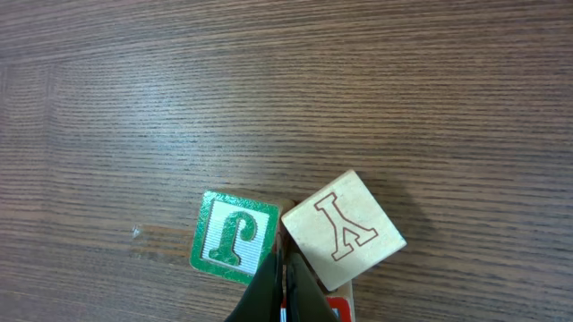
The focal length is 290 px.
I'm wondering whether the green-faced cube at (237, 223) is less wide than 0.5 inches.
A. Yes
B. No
B. No

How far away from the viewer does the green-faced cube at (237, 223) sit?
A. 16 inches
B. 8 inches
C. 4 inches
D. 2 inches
C. 4 inches

